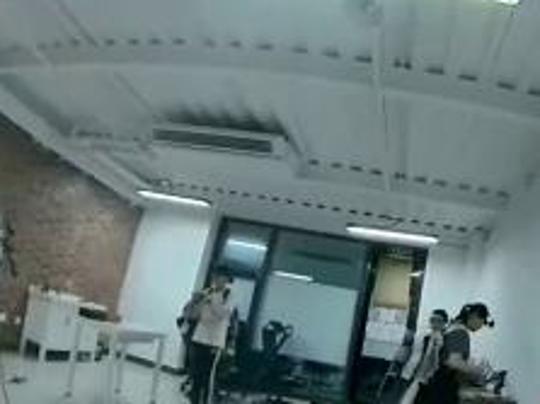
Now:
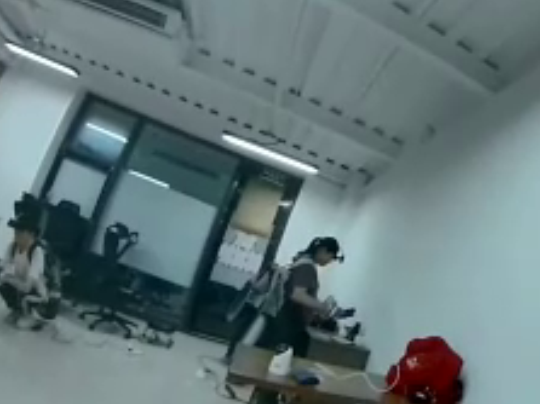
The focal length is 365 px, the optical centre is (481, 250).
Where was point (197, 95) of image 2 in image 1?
[317, 198]
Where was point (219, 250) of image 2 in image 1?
[365, 327]
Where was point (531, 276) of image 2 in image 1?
out of view
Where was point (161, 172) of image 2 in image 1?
[302, 269]
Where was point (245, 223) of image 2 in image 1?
[384, 299]
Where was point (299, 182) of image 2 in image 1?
[424, 252]
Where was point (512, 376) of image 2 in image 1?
out of view
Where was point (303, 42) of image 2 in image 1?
[394, 133]
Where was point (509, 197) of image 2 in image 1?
out of view
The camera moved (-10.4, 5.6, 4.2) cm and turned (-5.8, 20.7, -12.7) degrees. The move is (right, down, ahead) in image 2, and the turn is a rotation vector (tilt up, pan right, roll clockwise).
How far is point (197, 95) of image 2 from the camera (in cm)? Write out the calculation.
In image 1: (317, 198)
Lens distortion: too large to triangulate
Estimated depth ≈ 295.3 cm
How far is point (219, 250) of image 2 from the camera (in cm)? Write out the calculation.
In image 1: (365, 327)
Lens distortion: too large to triangulate
Estimated depth ≈ 364.4 cm
